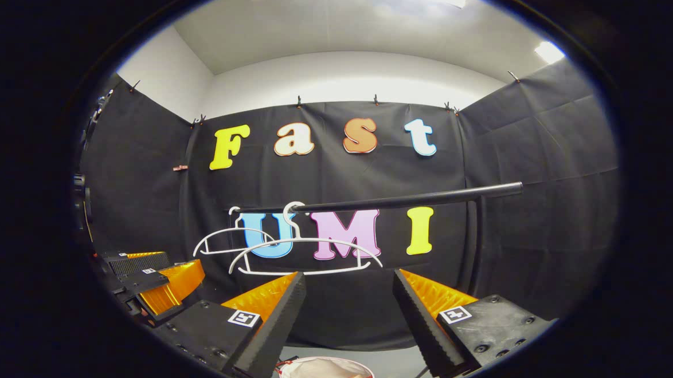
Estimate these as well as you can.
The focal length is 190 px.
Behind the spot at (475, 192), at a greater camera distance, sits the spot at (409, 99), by 985 millimeters.
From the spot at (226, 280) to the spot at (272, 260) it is 376 millimeters.
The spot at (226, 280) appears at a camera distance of 834 millimeters.
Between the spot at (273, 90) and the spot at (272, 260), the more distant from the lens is the spot at (273, 90).
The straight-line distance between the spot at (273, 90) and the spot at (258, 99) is 235 millimeters.
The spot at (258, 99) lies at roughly 1265 millimeters from the camera.
